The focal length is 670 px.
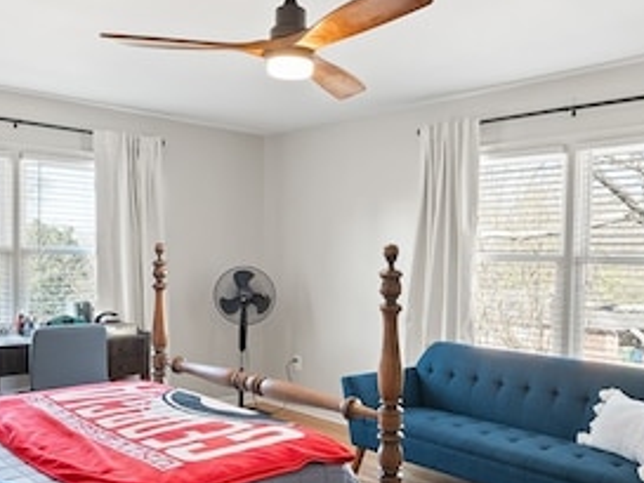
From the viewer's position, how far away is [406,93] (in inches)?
172

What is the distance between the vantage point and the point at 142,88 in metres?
4.34

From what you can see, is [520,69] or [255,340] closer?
[520,69]

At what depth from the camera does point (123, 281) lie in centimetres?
480

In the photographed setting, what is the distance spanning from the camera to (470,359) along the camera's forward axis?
12.8ft

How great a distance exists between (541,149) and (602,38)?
0.87 metres

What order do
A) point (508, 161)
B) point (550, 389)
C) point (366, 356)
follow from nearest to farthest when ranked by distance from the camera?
point (550, 389) < point (508, 161) < point (366, 356)

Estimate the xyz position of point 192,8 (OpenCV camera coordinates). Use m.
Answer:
(-0.54, -0.97, 2.90)

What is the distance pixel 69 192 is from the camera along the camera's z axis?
472cm

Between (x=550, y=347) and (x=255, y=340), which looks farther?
(x=255, y=340)

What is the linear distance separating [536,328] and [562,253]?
19.0 inches

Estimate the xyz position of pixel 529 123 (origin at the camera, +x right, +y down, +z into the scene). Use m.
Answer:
(1.25, -0.70, 4.04)

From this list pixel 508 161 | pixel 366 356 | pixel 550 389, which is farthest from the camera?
pixel 366 356

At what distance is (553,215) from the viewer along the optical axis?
12.9 feet

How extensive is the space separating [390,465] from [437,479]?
2064 mm

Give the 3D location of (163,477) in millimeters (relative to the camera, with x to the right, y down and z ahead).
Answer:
(-387, 584, 1618)

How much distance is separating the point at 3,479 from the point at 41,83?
3102mm

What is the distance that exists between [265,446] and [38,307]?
10.5 feet

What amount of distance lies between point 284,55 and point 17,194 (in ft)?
9.09

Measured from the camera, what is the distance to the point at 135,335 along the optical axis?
444 cm

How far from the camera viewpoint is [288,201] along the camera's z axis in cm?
570

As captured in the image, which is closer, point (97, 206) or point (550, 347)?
point (550, 347)

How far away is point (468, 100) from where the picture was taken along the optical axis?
14.4 ft
